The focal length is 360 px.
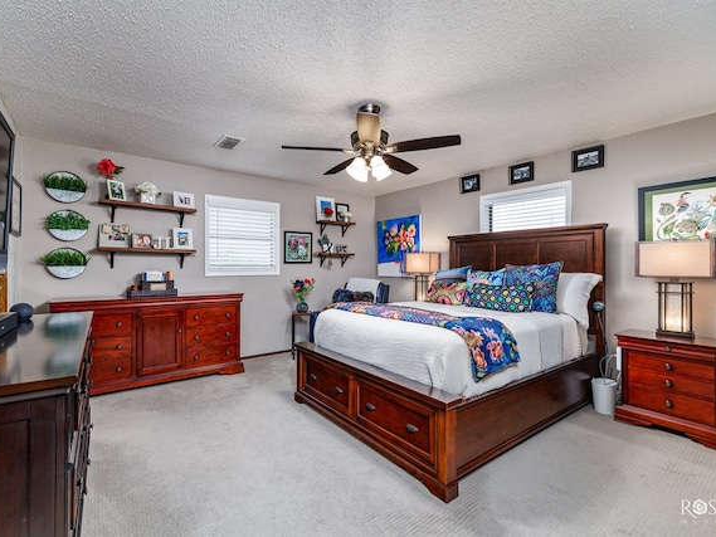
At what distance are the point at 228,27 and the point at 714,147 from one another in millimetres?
3767

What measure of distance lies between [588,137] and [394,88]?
7.24 feet

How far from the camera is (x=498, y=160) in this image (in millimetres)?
4278

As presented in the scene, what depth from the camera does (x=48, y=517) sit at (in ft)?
3.05

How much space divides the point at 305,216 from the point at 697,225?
14.1ft

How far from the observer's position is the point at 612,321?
358 cm

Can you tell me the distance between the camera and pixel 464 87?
8.43 feet

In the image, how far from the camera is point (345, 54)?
216 centimetres

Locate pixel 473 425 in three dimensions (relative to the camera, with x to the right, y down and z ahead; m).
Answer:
(0.69, 0.94, 2.19)

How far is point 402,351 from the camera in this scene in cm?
243

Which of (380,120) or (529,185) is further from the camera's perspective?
(529,185)

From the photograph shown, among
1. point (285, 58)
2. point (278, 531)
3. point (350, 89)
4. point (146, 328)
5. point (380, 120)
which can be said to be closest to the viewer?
point (278, 531)

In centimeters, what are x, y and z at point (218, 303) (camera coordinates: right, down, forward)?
(-161, 41, 413)

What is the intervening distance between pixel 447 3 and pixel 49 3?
6.31 ft

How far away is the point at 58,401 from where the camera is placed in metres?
0.95

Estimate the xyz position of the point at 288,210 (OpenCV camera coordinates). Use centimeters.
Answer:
(-101, -84, 525)

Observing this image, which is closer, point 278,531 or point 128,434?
point 278,531

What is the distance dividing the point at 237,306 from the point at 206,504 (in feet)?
8.53

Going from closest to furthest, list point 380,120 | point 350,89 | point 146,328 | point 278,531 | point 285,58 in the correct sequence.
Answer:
point 278,531 < point 285,58 < point 350,89 < point 380,120 < point 146,328

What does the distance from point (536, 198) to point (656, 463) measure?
275 cm

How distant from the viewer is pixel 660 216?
3.29 m

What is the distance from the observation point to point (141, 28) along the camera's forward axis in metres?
1.90

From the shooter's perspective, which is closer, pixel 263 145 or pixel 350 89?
pixel 350 89
